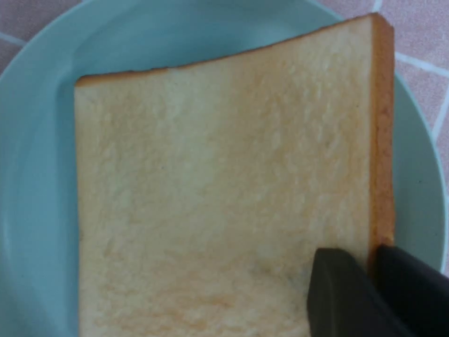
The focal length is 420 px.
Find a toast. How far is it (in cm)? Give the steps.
Position in the image: (234, 178)
Edge pixels: (78, 181), (391, 175)
Size in pixels = √((391 − 78)² + (181 − 175)²) = 313 px
Actual size ≈ 10.8 cm
Depth = focal length × actual size ÷ size in pixels = 420 × 10.8 ÷ 313 = 14.5 cm
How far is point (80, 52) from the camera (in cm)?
18.9
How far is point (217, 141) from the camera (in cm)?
13.9
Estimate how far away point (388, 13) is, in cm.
20.1
